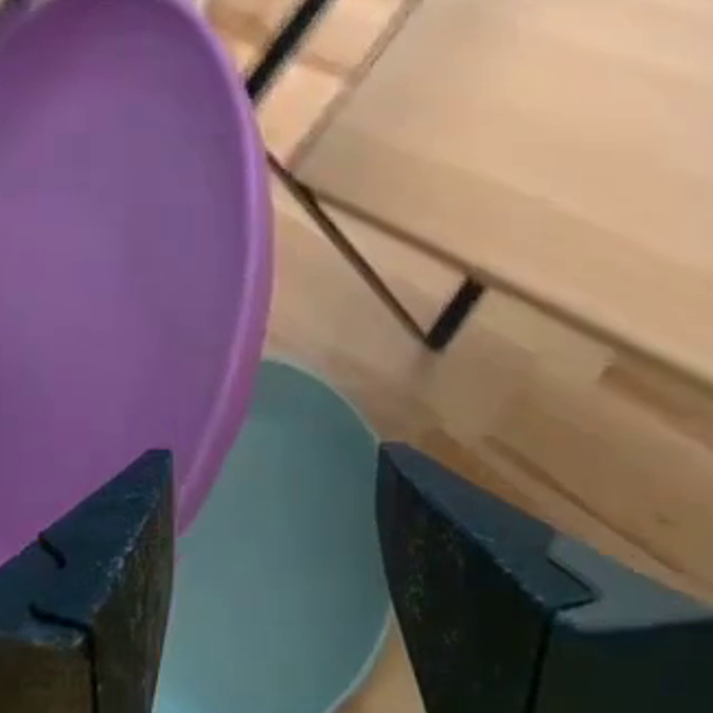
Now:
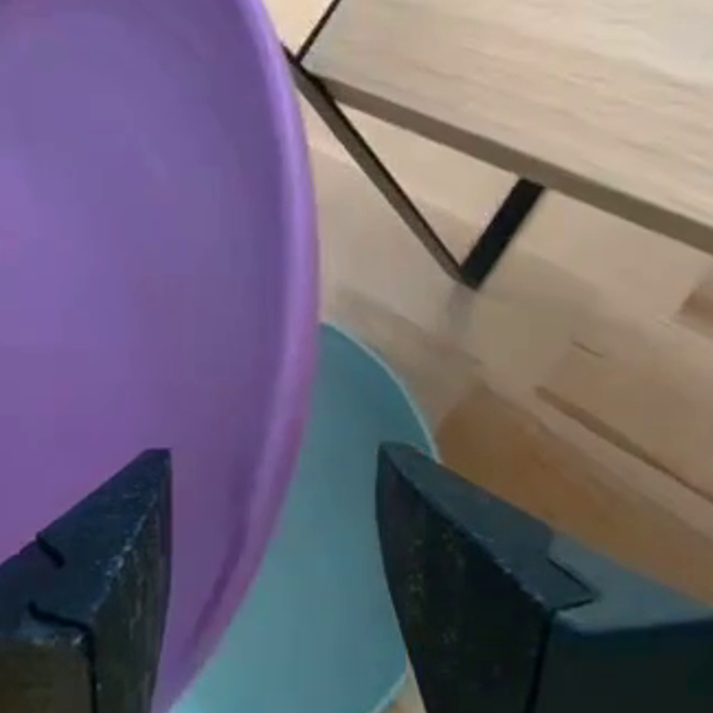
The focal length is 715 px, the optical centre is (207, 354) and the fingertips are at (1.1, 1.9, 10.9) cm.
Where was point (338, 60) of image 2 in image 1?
[322, 174]
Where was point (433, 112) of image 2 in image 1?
[395, 220]
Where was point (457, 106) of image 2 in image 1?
[417, 219]
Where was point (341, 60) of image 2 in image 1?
[324, 174]
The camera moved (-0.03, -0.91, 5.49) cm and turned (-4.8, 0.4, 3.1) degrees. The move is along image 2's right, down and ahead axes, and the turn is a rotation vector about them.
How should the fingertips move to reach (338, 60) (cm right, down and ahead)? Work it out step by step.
Match in image 1: (322, 174)
Lens distortion: small
Corrected for the turn = (322, 174) rotated by (4.8, -0.4, -3.1) degrees = (308, 103)
Shift in y = 103 - 60 = 43 px
Pixels from centre = 103 - 354 = -251 px
Depth = (focal length * move down - pixels from centre * move ahead) / shift = (715 * (-0.91) - (-251) * 5.49) / 43 = (-650.65 - (-1377.99)) / 43 = 727.34 / 43 = 16.9 cm
Right of the camera = (x - centre x) * depth / focal length = (338 - 207) * 16.9 / 715 = 3.1 cm
Down from the camera = (y - centre y) * depth / focal length = (60 - 354) * 16.9 / 715 = -6.9 cm
Offset = (right, down, depth) - fingertips = (3.1, -6.9, 16.9) - (1.1, 1.9, 10.9) = (2.0, -8.8, 6.0) cm
Would closing now pinch that exact spot? no
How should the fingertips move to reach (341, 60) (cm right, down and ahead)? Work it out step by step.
Match in image 1: (324, 174)
Lens distortion: small
Corrected for the turn = (324, 174) rotated by (4.8, -0.4, -3.1) degrees = (310, 103)
Shift in y = 103 - 60 = 43 px
Pixels from centre = 103 - 354 = -251 px
Depth = (focal length * move down - pixels from centre * move ahead) / shift = (715 * (-0.91) - (-251) * 5.49) / 43 = (-650.65 - (-1377.99)) / 43 = 727.34 / 43 = 16.9 cm
Right of the camera = (x - centre x) * depth / focal length = (341 - 207) * 16.9 / 715 = 3.2 cm
Down from the camera = (y - centre y) * depth / focal length = (60 - 354) * 16.9 / 715 = -6.9 cm
Offset = (right, down, depth) - fingertips = (3.2, -6.9, 16.9) - (1.1, 1.9, 10.9) = (2.1, -8.8, 6.0) cm
Would closing now pinch that exact spot? no
